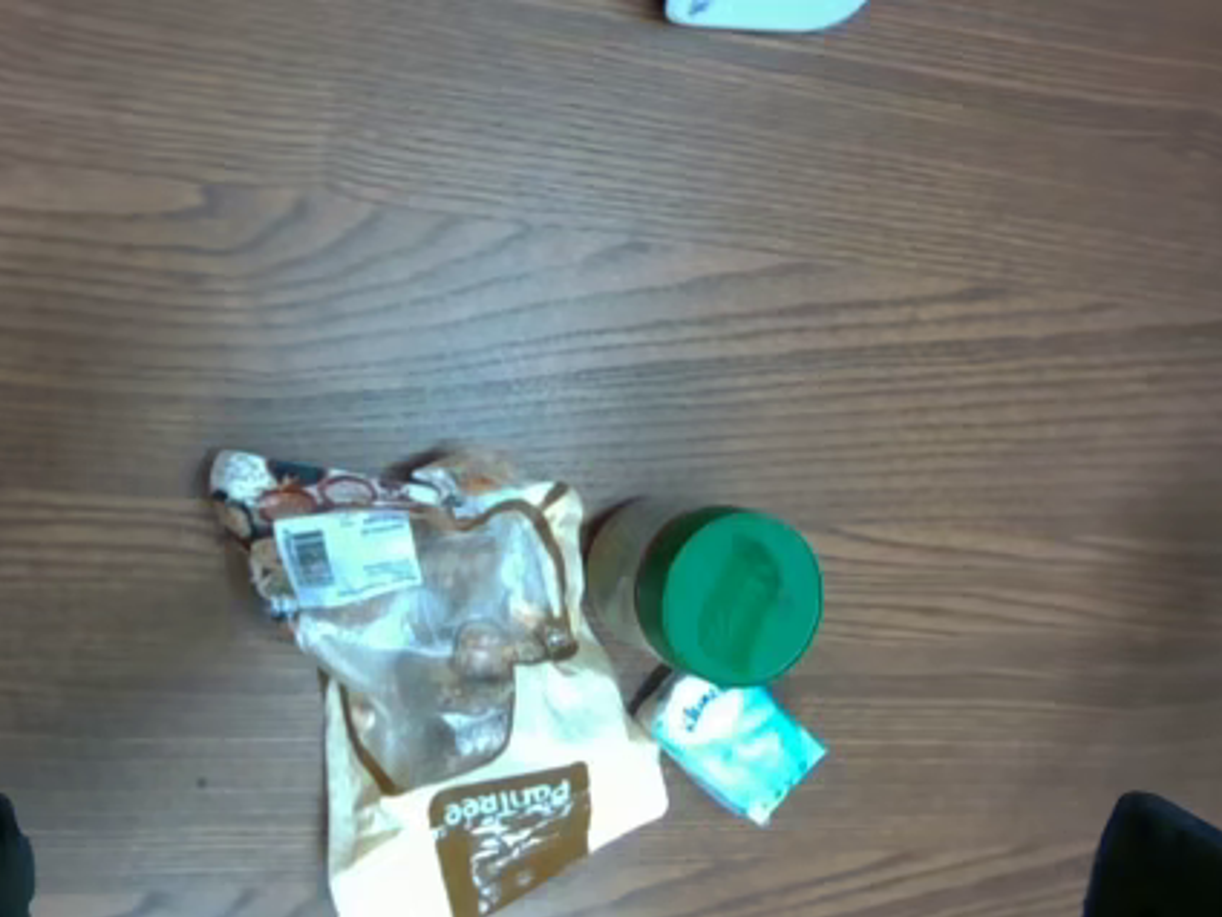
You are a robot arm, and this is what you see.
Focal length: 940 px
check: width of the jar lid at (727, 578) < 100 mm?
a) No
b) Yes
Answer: b
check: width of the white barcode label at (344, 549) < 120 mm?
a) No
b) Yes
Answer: b
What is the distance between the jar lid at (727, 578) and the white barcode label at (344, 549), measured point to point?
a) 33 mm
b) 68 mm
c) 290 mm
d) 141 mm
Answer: d
